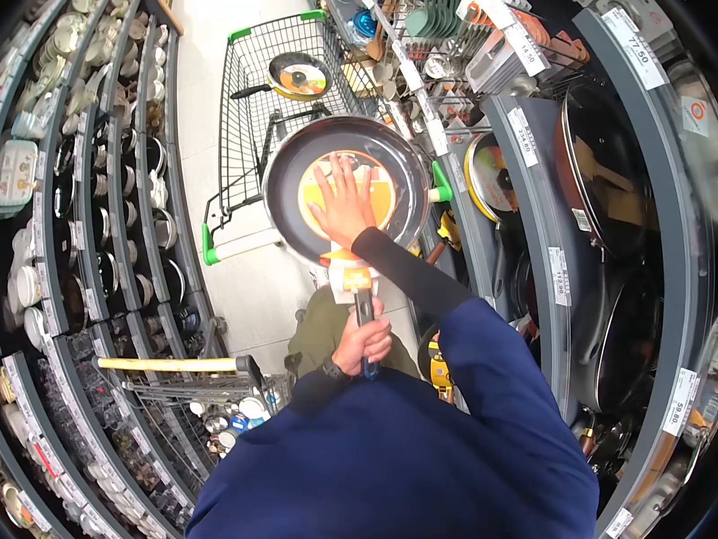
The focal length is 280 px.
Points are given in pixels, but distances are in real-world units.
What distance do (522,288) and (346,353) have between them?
0.49 metres

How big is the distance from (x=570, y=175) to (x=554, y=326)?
265 millimetres

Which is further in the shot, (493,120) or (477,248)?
(477,248)

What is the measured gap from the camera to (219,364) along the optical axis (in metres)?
0.50

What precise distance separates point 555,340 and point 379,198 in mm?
428

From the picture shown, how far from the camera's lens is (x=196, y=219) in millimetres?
1411

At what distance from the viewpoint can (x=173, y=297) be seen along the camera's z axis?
116.0 cm

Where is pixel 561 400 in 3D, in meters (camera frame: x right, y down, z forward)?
(0.420, 0.262, 0.409)

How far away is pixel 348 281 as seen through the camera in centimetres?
43.8

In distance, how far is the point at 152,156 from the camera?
112.9cm

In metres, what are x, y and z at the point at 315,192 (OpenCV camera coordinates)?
(-0.077, -0.138, 0.482)

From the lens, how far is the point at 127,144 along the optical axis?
944 mm

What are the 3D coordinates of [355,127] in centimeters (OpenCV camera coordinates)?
(-0.6, -26.7, 47.3)

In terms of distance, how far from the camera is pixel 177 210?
4.247 ft

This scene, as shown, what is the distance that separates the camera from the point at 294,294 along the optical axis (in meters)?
1.47

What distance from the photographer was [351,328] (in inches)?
17.06

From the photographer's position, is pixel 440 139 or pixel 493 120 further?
pixel 440 139

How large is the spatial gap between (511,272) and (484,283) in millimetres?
108

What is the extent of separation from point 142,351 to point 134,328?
9.5 centimetres

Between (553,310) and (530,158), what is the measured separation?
265 mm
